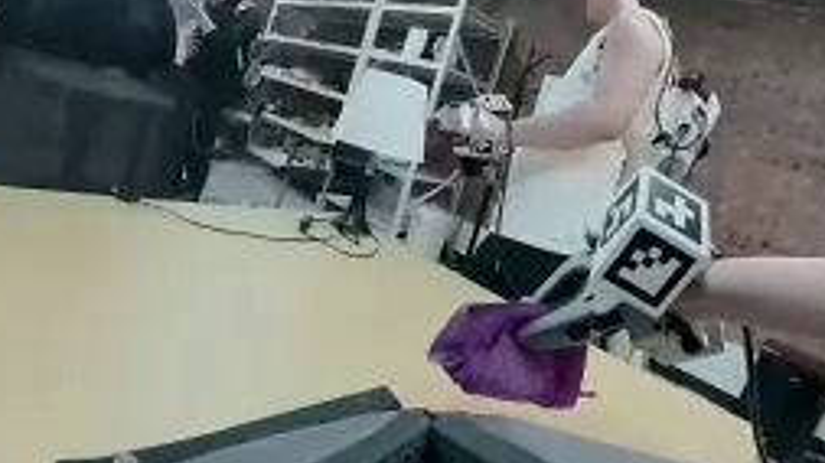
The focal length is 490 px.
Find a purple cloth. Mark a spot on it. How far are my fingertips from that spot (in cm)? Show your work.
Where the fingertips would meet: at (462, 406), depth ≈ 11.0 cm
Purple cloth: at (477, 347), depth ≈ 46.6 cm
Forward = object depth - fingertip depth = 46.6 - 11.0 = 35.6 cm
Right of the fingertips ≈ 4.0 cm
Down from the fingertips ≈ 11.1 cm
Straight-line distance = √(forward² + right² + down²) = √(35.6² + 4.0² + 11.1²) = 37.5 cm
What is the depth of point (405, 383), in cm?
55.1
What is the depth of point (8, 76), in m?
0.674
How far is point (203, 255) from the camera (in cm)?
71.4
